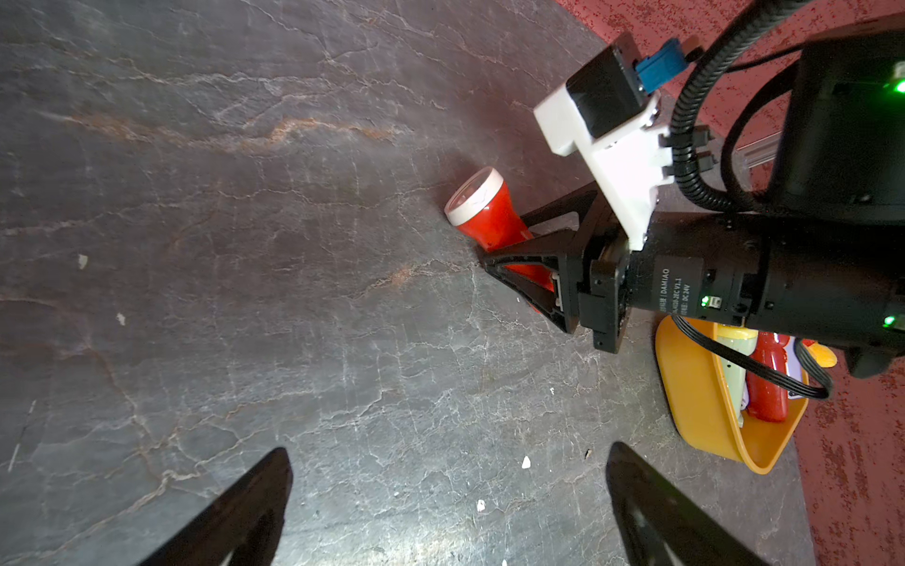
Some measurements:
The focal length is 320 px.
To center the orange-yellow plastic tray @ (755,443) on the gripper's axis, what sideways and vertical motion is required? 13.2 in right / 8.6 in down
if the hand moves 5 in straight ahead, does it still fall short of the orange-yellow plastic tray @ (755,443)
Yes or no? yes
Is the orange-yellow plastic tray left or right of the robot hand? right
